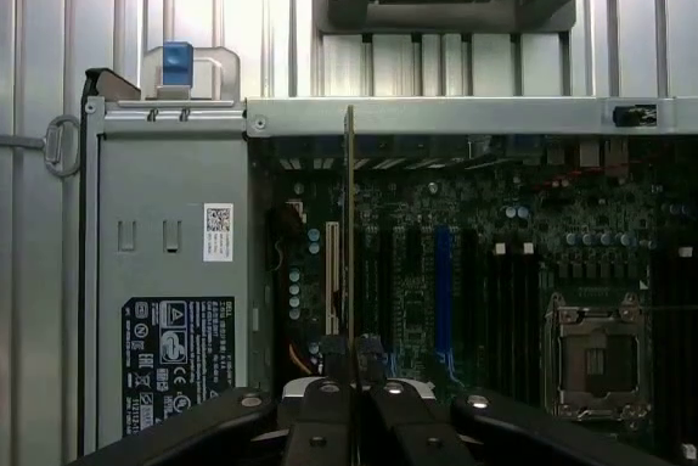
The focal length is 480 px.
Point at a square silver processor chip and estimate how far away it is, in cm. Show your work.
Pixel: (595, 352)
Edge pixels: (597, 308), (597, 420)
Apparent span = 420 − 308 = 112 px
True span ≈ 8.2 cm
Depth = focal length × true span ÷ apparent span = 480 × 8.2 ÷ 112 = 35.1 cm
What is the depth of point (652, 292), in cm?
35.6
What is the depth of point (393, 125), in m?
0.208
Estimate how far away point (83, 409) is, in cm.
20.6
